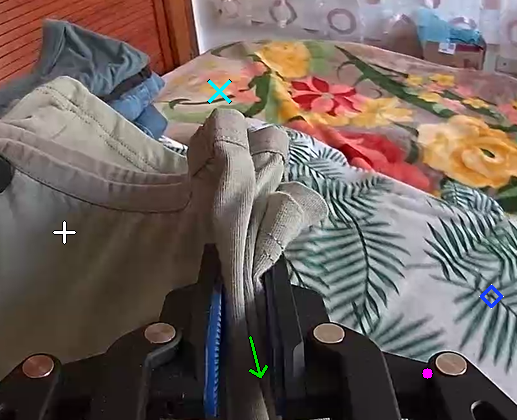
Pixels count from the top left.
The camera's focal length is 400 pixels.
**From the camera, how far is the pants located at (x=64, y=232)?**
Around 16.2 cm

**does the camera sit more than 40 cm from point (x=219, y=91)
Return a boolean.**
True

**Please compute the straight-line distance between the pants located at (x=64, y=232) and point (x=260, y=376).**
Around 11.3 cm

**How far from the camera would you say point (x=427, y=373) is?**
Around 7.0 cm

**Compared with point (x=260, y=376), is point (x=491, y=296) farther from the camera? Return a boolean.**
True

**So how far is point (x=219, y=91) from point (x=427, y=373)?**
Around 105.1 cm

